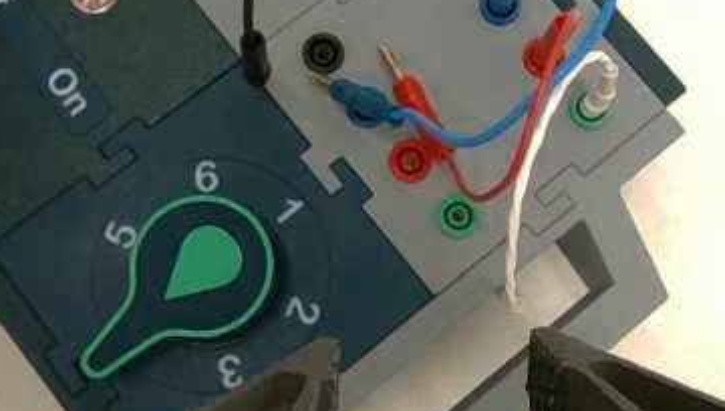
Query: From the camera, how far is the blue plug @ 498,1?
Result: That's 10.8 inches.
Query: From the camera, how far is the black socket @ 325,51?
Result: That's 10.9 inches.
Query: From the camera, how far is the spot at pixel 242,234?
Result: That's 9.7 inches.
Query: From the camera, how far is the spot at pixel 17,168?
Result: That's 10.7 inches.
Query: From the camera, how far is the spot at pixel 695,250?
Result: That's 13.9 inches.
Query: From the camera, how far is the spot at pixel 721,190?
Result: That's 14.1 inches.
